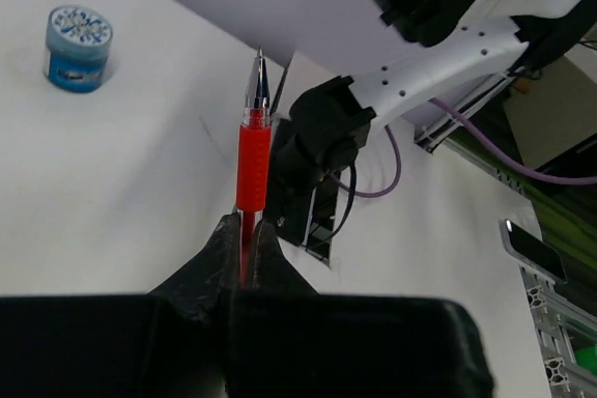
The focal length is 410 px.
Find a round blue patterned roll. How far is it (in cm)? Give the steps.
Position in the image: (78, 48)
Edge pixels: (67, 91), (84, 7)
Size in pixels = sqrt((84 - 67)^2 + (91 - 7)^2) = 86 px
Physical size: about 9.2 cm
Depth = focal length * physical size / size in pixels = 410 * 9.2 / 86 = 43.9 cm
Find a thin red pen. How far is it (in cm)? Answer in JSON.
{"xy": [253, 166], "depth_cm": 13.4}
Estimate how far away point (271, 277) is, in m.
0.091
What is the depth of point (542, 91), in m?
3.159
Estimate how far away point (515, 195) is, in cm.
85.8
